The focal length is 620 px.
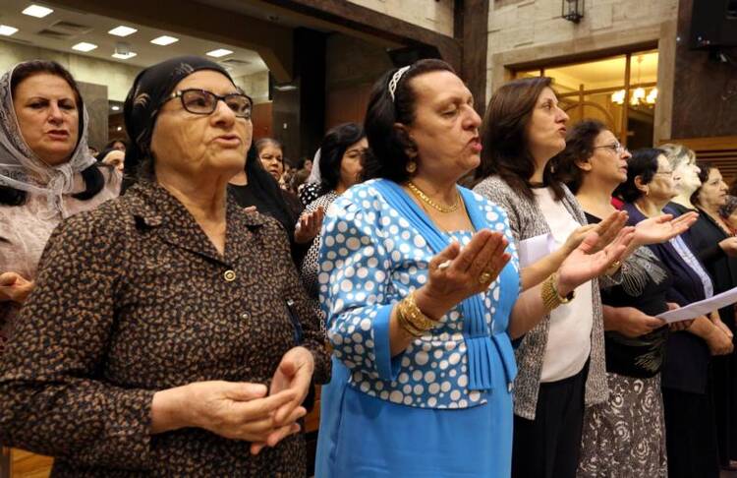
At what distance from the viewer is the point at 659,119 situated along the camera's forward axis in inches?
265

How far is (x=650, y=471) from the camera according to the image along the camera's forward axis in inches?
95.9

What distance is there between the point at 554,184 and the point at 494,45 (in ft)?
20.8

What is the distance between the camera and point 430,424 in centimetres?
140

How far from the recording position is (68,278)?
40.9 inches

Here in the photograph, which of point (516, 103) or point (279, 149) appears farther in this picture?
point (279, 149)

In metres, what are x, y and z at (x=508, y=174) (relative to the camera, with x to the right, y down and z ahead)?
(0.49, -0.23, 2.16)

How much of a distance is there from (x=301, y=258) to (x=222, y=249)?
1467 mm

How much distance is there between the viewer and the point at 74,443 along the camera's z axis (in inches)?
39.3

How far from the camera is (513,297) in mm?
1575

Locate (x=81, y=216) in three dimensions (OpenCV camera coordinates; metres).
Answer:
(-0.52, -0.04, 1.11)

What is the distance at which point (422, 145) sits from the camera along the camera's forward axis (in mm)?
1591

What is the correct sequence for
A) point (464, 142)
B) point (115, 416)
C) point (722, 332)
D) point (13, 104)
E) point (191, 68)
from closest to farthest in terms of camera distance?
point (115, 416)
point (191, 68)
point (464, 142)
point (13, 104)
point (722, 332)

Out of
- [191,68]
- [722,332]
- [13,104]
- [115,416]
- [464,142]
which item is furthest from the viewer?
[722,332]

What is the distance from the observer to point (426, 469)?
1.39m

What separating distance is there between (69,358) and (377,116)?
961 millimetres

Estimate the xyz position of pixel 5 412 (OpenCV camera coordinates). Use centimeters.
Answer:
(-59, 28, 100)

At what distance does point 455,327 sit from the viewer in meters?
1.43

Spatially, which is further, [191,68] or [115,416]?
[191,68]

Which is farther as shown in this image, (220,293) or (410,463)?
(410,463)

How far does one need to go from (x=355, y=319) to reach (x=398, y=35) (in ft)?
22.2

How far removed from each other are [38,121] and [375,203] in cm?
112

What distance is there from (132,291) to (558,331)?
1.39 m
